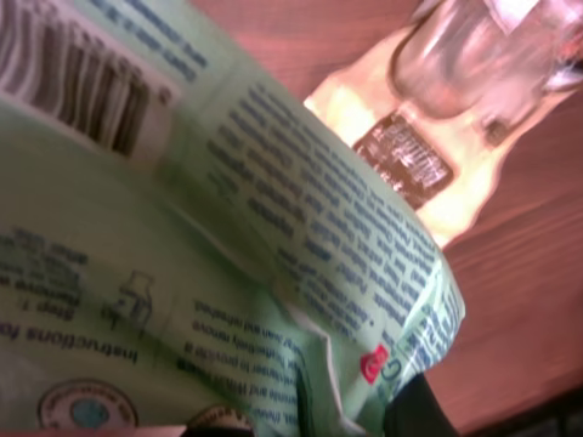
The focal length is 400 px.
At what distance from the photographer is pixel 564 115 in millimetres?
331

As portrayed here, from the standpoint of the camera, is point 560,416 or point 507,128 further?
point 560,416

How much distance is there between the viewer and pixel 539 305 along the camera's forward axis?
36.0cm

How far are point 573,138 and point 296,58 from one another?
0.851 ft

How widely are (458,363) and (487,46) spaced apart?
26.5 cm

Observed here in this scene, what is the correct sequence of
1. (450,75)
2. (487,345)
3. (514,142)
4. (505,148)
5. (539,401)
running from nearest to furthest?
1. (450,75)
2. (505,148)
3. (514,142)
4. (487,345)
5. (539,401)

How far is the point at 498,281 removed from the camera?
0.343m

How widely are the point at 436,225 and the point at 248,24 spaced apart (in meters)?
0.197

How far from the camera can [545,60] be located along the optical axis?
0.289m

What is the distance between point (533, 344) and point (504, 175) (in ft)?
0.560

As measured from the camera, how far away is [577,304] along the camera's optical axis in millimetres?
371

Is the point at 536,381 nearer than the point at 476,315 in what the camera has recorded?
No

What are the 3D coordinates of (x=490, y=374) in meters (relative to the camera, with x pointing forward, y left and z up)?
(0.359, -0.186, -0.146)

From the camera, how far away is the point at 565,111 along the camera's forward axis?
331 millimetres

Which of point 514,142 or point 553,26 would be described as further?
point 514,142

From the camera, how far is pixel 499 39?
10.92 inches

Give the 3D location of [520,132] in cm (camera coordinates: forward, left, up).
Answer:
(30.2, -18.0, 6.7)

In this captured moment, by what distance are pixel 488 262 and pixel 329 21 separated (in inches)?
9.37

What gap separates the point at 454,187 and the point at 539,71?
4.48 inches

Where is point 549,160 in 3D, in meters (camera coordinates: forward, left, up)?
(0.335, -0.227, 0.051)

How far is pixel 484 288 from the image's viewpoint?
1.119 feet

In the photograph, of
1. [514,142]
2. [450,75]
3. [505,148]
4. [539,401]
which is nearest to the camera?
[450,75]

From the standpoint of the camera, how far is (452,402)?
1.160 ft
